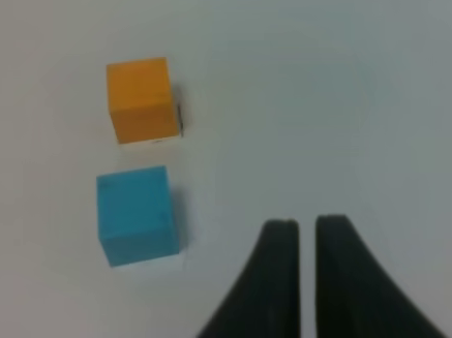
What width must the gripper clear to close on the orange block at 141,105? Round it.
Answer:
approx. 4 centimeters
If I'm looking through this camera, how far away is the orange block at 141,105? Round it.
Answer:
approx. 41 centimeters
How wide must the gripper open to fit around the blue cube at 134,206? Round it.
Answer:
approx. 4 centimeters
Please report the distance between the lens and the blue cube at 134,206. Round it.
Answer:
approx. 36 centimeters
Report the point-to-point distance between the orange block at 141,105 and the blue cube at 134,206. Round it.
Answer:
approx. 7 centimeters
